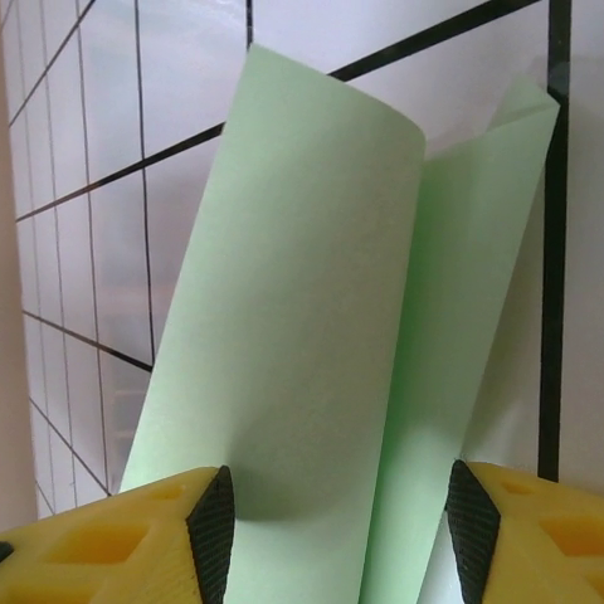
Q: How far would my fingertips travel in a straight line to get to the pale green paper @ [477, 189]? Use cm. Format: JSON
A: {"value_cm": 6.3}
